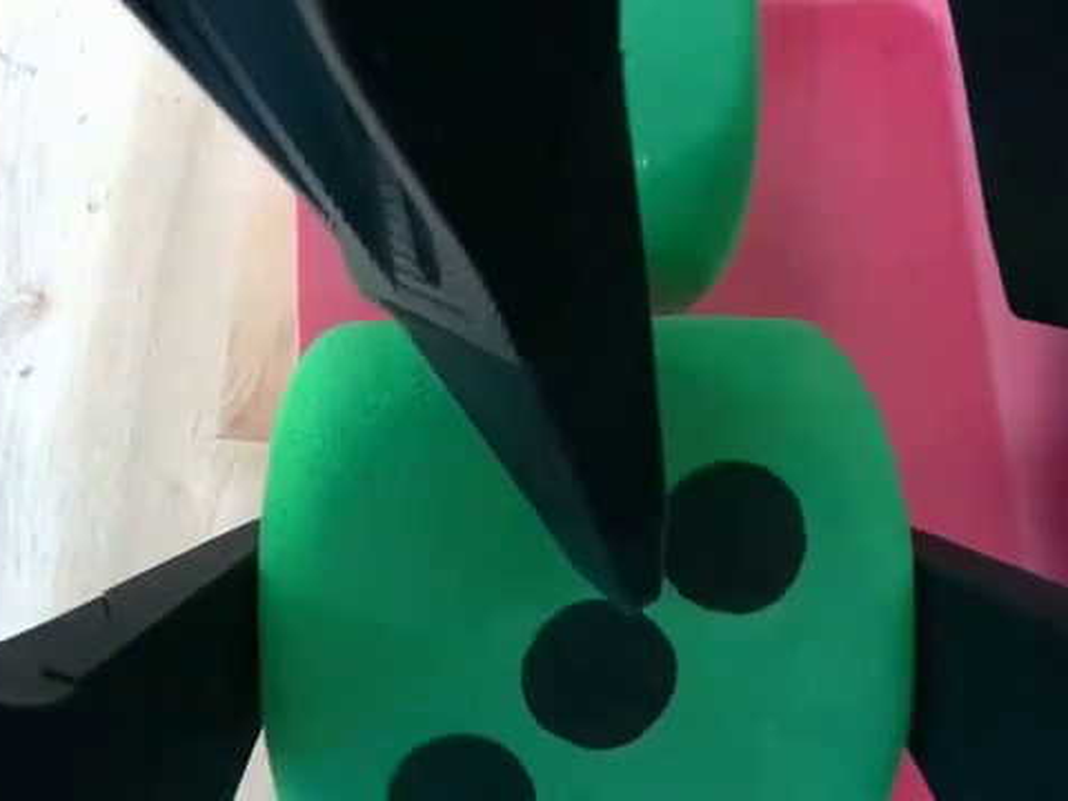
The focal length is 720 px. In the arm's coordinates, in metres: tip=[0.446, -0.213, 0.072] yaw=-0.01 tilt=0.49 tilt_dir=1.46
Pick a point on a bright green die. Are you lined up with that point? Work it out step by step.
Bright green die: at (459, 581)
Spot straight below the gripper: (573, 532)
Offset right in the picture ≈ -0.017 m
Offset up in the picture ≈ -0.004 m
Picture right, in the arm's axes = (cos(yaw), sin(yaw)) = (cos(-0.01), sin(-0.01)) = (1.000, -0.010)
Picture up, in the arm's axes = (-sin(yaw), cos(yaw)) = (0.010, 1.000)
Move = offset right × picture right + offset up × picture up = -0.017 × (1.000, -0.010) + (-0.004) × (0.010, 1.000) = (-0.017, -0.004) m
New position = tip + move = (0.446, -0.213) + (-0.017, -0.004) = (0.429, -0.217) m
Length of the move = √((-0.017)² + (-0.004)²) = 0.017 m
Lined up (within 0.02 m)? 0.017 < 0.02, so yes
